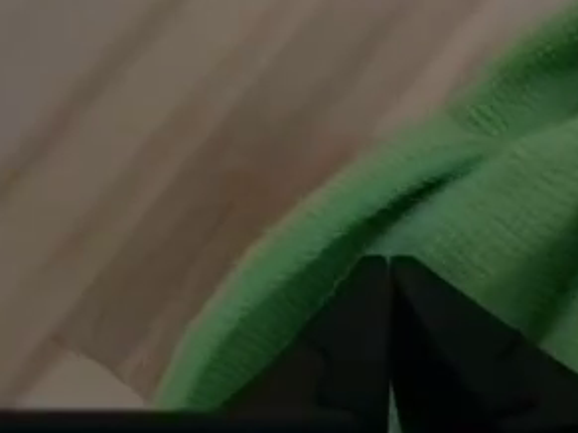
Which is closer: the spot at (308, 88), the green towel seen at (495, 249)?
the green towel seen at (495, 249)

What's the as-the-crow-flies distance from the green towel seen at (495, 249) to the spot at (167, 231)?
6.6 cm

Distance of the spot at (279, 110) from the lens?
13.6 cm

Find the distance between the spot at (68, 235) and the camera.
13.6 cm

